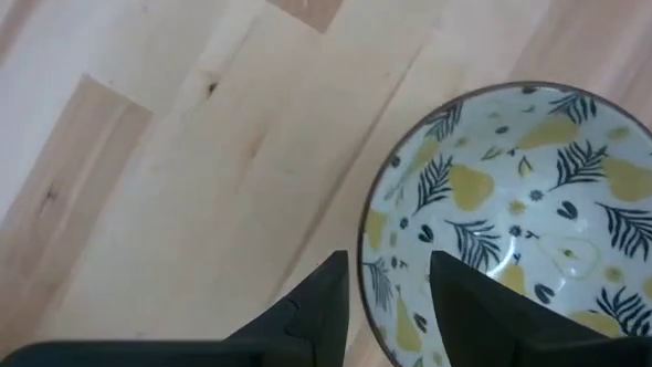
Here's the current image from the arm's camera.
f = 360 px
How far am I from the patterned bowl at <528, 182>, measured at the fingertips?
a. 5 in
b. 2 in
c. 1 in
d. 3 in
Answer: d
